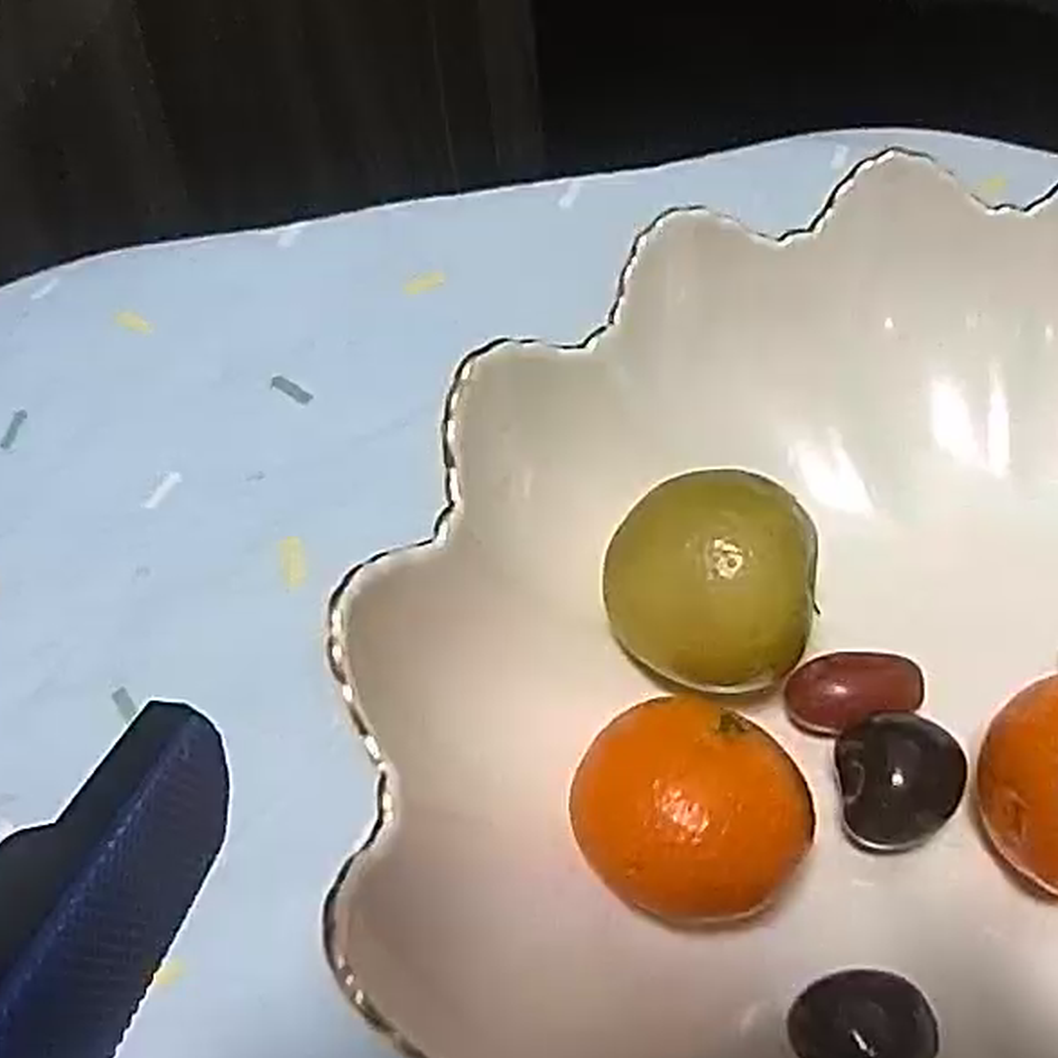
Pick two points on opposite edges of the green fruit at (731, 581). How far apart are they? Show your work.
True span ~ 4.3 cm
Opposite edges: (603, 581), (813, 581)
Apparent span = 813 - 603 = 210 px
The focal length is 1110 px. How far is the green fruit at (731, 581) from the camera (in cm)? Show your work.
Distance = focal length * true span / apparent span = 1110 * 4.3 / 210 = 22.7 cm
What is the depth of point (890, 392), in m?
0.278
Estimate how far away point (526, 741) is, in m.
0.219
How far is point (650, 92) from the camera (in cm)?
60.7
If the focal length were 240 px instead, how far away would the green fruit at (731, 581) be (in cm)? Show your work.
Distance = focal length * true span / apparent span = 240 * 4.3 / 210 = 4.9 cm
